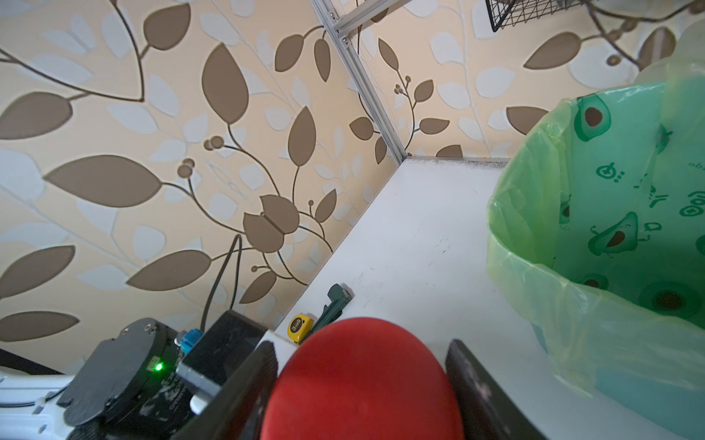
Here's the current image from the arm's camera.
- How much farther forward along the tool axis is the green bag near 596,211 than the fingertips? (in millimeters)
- 221 millimeters.
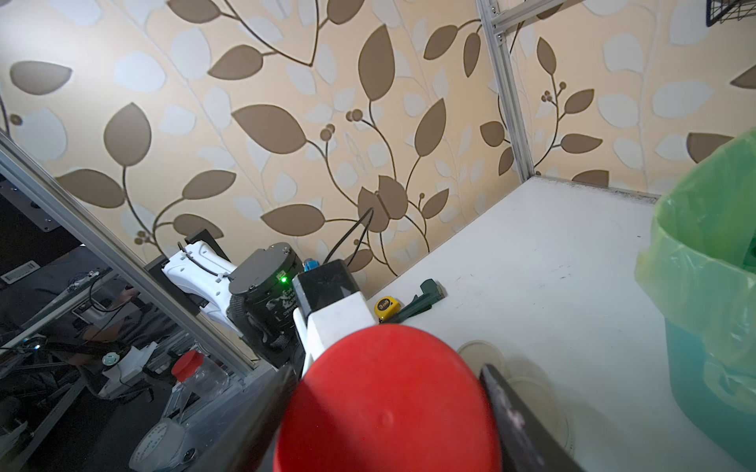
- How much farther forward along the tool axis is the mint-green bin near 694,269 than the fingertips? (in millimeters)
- 92 millimeters.
